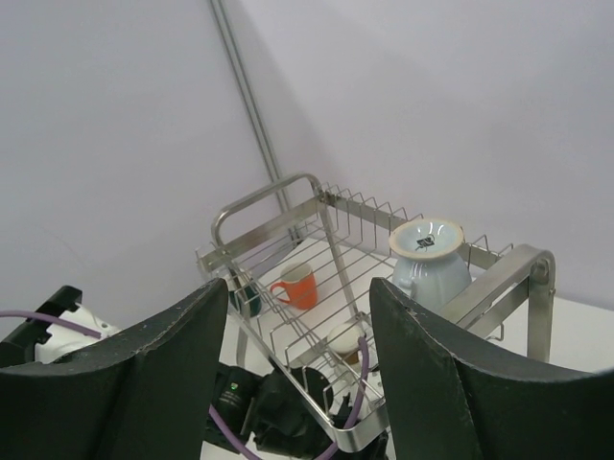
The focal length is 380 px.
How far into the scene is the spot at pixel <127, 173>, counting from the camera?
A. 226 cm
B. 366 cm
C. 86 cm
D. 139 cm
C.
Which of the spot at pixel <314, 407> or the spot at pixel <231, 184> is the shorter distance from the camera?
A. the spot at pixel <231, 184>
B. the spot at pixel <314, 407>
B.
I'd like to know which is nearer the camera: the spot at pixel <468, 422> or the spot at pixel <373, 140>.
A. the spot at pixel <468, 422>
B. the spot at pixel <373, 140>
A.
Please tell me whether the spot at pixel <550, 399> or the spot at pixel <22, 125> is farther from the camera.
A. the spot at pixel <22, 125>
B. the spot at pixel <550, 399>
A.
